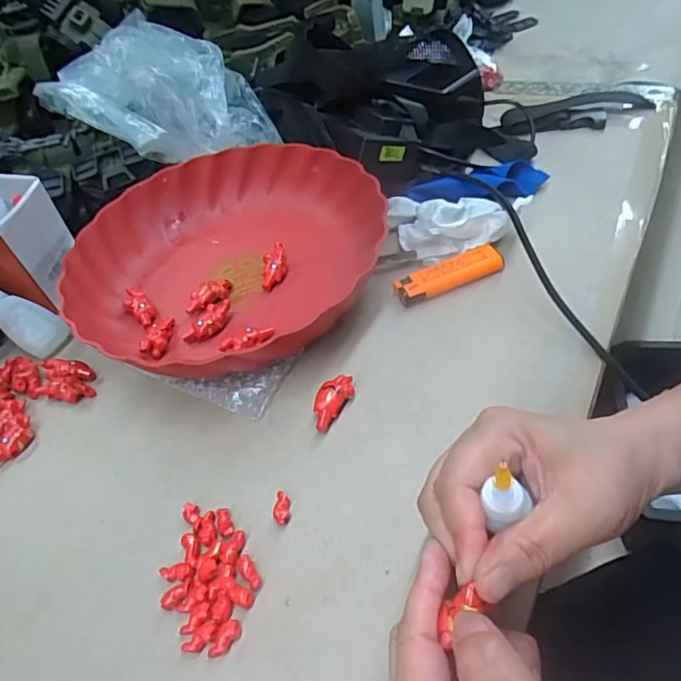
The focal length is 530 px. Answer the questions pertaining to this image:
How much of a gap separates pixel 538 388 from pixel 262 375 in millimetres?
179

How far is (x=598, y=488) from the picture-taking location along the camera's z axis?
0.22m

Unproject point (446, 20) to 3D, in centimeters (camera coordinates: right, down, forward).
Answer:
(16.1, -48.8, 80.9)

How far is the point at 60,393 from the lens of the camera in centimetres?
37.6

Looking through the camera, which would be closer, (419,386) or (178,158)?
(419,386)

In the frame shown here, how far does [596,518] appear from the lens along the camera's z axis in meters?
0.21

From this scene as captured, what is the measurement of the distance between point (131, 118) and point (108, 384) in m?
0.24

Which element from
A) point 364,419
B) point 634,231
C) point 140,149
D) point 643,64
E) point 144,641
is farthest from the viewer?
point 643,64

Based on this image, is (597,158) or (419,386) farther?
(597,158)

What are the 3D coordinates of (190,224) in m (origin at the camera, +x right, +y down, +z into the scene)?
(-0.141, -0.108, 0.488)

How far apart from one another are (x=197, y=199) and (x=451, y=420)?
32.0 cm

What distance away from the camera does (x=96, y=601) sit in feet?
0.91

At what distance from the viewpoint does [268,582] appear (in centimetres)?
27.0

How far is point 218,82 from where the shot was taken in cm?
47.2

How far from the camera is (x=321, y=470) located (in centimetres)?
30.9

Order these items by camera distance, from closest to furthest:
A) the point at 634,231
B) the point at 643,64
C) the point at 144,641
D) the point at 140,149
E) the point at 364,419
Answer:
the point at 144,641, the point at 364,419, the point at 634,231, the point at 140,149, the point at 643,64

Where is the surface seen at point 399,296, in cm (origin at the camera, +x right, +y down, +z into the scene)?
(4.4, -3.2, 39.0)

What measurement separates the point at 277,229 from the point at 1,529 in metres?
0.31

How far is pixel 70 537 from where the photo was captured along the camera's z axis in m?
0.30

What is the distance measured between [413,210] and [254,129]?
174mm

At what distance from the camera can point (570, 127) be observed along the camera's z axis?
51.3 cm

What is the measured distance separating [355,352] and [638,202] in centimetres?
26.4

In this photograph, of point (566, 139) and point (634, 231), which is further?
point (566, 139)
